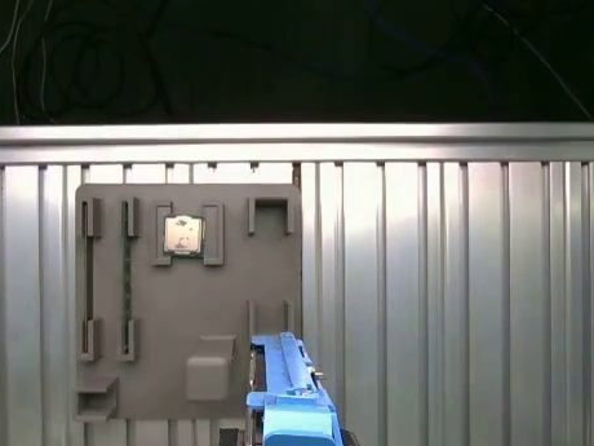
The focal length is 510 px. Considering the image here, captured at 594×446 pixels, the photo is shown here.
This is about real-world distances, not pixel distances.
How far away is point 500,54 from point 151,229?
1.229 meters

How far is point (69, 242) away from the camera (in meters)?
0.466

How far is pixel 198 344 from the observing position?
46.0cm

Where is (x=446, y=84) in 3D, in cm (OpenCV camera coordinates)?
(38.6, -35.9, 138.2)

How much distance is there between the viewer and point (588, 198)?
51.4 centimetres

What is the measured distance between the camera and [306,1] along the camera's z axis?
4.460ft

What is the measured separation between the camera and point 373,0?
1.373 m

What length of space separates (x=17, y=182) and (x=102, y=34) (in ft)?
3.280

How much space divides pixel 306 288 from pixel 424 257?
0.116 meters

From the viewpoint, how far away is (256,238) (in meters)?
0.473

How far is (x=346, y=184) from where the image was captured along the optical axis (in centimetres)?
49.3

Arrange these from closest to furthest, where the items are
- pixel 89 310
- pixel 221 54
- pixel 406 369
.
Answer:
pixel 89 310 → pixel 406 369 → pixel 221 54

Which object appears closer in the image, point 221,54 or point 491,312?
point 491,312

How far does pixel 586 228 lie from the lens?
51.2 cm

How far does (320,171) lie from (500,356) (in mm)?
247

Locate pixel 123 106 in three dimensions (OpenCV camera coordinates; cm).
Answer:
(-45.2, -30.2, 131.7)

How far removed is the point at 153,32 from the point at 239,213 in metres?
1.036

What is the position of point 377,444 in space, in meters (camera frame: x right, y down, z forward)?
(0.077, 0.210, 0.479)

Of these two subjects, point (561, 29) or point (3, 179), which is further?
point (561, 29)

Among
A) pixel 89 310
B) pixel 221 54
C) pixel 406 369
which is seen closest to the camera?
pixel 89 310

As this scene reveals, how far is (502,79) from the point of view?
4.575 feet

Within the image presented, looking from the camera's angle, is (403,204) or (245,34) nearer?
(403,204)

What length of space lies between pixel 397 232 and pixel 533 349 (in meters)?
0.175
